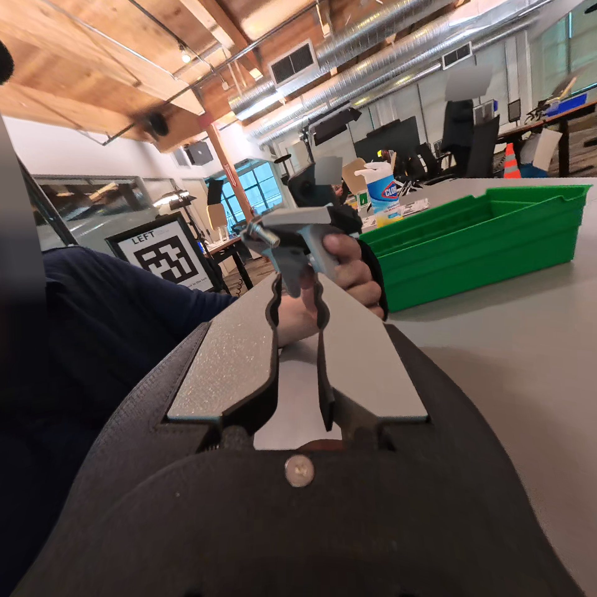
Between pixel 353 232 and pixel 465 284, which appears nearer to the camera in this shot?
pixel 353 232

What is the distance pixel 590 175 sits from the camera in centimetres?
295.1

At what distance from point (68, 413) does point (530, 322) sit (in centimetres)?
52.2

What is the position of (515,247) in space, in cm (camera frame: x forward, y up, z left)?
(35.3, 7.3, -30.6)

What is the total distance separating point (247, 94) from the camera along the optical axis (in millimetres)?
3924

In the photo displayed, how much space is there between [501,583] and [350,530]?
22 mm

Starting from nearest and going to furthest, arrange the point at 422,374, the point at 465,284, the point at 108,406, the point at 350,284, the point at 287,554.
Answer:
the point at 287,554 → the point at 422,374 → the point at 350,284 → the point at 108,406 → the point at 465,284

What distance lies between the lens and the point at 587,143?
13.703ft

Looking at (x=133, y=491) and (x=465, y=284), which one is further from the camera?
(x=465, y=284)

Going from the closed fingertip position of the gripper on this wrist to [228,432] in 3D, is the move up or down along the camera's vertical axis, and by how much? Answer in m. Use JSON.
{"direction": "down", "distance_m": 0.046}

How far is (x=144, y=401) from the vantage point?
0.219 feet

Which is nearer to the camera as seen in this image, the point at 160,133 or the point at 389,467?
the point at 389,467

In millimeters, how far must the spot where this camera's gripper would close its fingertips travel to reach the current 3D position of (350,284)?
98

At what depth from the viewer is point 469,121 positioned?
2133 millimetres

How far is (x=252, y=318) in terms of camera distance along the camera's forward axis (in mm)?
97

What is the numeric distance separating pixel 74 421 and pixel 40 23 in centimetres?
391.0

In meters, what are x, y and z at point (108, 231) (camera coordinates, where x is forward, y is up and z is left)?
(3.936, 1.053, 2.978)

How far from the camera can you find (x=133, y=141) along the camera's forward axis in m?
4.30

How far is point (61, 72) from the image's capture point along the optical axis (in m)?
2.92

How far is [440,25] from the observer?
4.17m

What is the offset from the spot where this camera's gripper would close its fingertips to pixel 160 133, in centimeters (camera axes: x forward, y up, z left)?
(435.1, 294.6, 248.5)

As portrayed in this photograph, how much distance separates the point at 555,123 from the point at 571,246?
184.38 inches

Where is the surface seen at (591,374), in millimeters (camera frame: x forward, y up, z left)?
(213, -65, -249)

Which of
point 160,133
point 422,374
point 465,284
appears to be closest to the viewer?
point 422,374

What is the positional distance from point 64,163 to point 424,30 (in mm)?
5950

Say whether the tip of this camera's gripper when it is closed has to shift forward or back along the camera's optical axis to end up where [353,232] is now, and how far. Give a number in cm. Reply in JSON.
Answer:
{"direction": "forward", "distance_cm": 8.5}

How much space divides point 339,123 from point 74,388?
1767 mm
